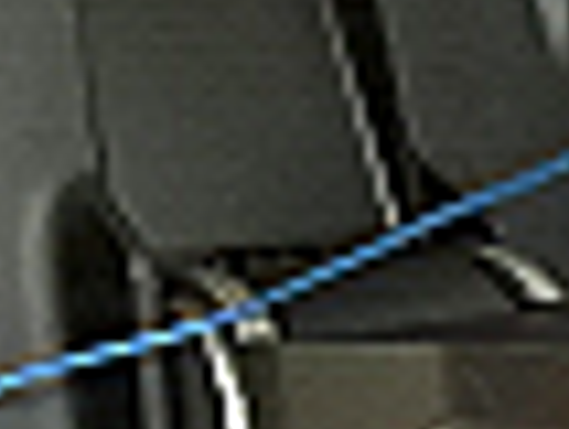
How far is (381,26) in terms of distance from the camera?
0.577 metres

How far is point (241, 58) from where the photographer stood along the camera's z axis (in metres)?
0.561

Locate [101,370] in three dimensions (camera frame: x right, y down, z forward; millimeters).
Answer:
(-78, 66, 415)

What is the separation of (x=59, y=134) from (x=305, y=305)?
0.143m

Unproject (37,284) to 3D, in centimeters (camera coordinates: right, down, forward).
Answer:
(-11.1, 3.2, 43.0)

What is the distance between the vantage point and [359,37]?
591mm

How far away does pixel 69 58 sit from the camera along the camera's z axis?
46.3 centimetres

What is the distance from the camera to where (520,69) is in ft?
2.051

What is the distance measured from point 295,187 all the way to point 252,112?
0.049 meters

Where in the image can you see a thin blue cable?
[520, 176]

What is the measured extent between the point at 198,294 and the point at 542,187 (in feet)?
0.932

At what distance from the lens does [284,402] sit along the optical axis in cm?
36.1

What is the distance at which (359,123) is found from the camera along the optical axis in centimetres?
58.6

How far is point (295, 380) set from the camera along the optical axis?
1.173 feet

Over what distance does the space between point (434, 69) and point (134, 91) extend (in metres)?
0.183
